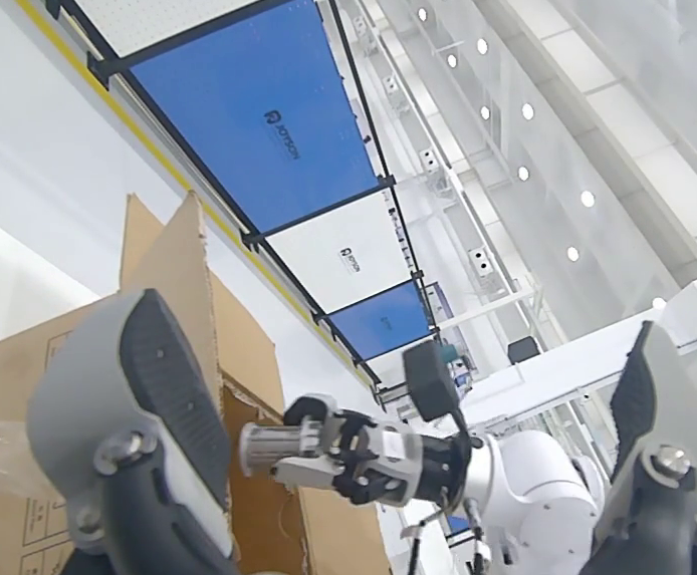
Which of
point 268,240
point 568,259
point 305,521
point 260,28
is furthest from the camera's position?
point 568,259

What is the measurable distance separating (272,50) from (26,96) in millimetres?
1174

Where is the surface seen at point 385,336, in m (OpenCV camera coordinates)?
(0.438, 0.578, 5.598)

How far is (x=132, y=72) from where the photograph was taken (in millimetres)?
2426

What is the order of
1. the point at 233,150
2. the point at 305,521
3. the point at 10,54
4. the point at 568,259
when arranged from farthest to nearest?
the point at 568,259
the point at 233,150
the point at 10,54
the point at 305,521

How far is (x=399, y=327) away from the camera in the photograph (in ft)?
18.004

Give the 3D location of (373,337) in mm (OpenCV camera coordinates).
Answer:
(292, 579, 5504)

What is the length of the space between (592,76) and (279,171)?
22.433 ft

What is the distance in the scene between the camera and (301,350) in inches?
157.33

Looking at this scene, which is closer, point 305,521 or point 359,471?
point 359,471

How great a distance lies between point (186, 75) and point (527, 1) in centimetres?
806.1

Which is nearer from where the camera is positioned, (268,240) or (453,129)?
(268,240)

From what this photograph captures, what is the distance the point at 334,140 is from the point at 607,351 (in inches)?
226.09

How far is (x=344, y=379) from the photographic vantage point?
5.112 m

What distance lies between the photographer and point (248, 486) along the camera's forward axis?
58.0cm

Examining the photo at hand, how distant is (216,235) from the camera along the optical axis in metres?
3.099

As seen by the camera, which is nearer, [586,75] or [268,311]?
[268,311]

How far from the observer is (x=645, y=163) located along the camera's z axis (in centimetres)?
685.7

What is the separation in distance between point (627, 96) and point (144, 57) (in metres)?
7.640

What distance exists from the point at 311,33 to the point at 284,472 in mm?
2501

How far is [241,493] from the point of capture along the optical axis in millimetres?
581

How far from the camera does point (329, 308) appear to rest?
15.563 feet

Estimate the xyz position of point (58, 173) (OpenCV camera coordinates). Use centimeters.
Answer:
(-100.9, -39.8, 177.7)
